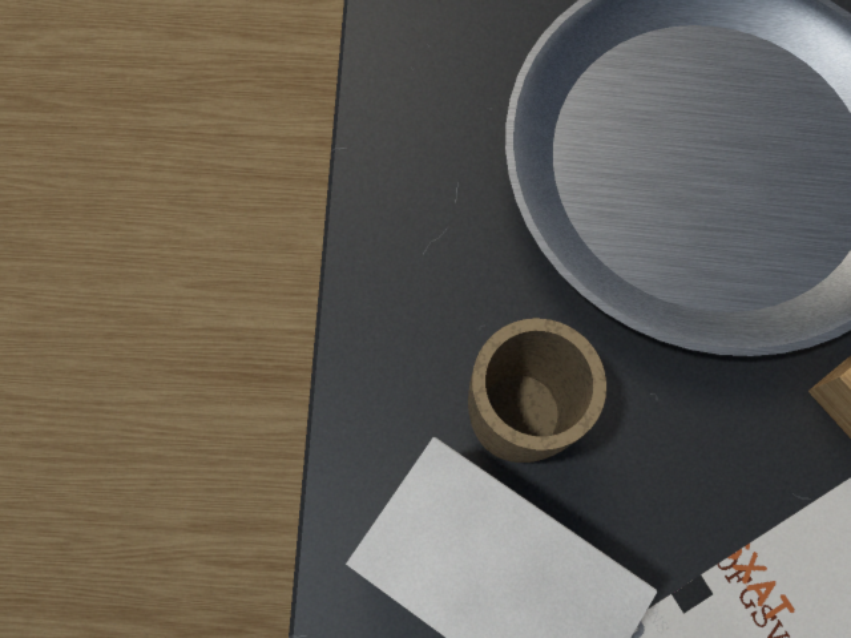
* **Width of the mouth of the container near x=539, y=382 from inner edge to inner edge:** 1.3 inches
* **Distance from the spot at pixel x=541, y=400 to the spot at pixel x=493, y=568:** 3.4 inches
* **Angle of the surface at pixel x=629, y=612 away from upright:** 90 degrees
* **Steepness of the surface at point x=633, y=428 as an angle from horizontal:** 0 degrees
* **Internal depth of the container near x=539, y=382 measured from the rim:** 2.1 inches
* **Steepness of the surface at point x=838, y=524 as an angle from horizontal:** 0 degrees
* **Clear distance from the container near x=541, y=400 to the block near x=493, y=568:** 0.5 inches
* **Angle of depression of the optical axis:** 73 degrees
